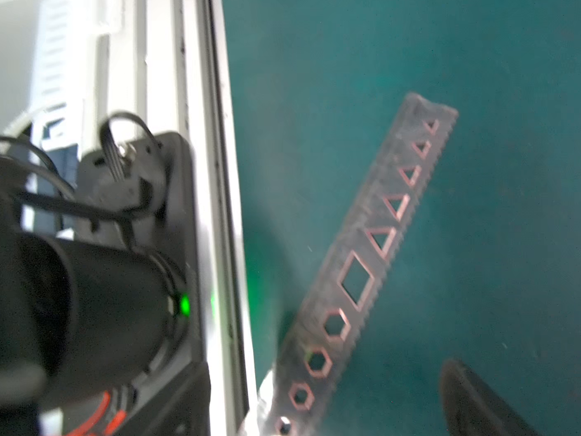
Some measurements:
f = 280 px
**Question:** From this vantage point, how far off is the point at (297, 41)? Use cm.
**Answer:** 20.8

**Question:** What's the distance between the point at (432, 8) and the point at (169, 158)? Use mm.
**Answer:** 204

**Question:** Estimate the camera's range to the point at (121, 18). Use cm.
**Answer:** 24.4

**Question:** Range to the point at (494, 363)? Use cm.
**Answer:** 12.7

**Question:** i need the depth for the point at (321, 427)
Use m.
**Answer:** 0.137

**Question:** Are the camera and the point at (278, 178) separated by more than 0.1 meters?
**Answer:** Yes.

